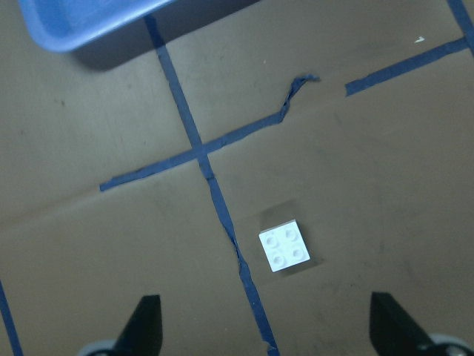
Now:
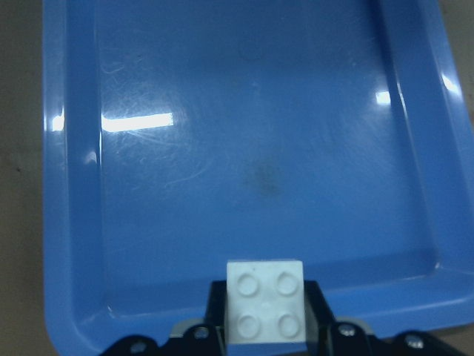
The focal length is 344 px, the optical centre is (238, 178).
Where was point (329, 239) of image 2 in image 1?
out of view
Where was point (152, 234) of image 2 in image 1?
out of view
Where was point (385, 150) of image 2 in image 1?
out of view
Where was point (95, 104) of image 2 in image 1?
out of view
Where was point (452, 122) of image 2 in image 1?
out of view
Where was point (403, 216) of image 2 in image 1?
out of view
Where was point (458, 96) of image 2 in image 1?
out of view
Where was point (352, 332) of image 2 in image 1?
on the gripper
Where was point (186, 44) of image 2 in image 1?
out of view
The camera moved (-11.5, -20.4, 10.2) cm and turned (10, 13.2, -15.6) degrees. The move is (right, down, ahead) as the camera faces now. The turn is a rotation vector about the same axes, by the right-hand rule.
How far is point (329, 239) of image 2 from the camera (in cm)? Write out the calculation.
Match in image 1: out of view, so can't triangulate
Depth ~ 23.0 cm
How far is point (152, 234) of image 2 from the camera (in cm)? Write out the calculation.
Match in image 1: out of view, so can't triangulate
Depth ~ 22.1 cm
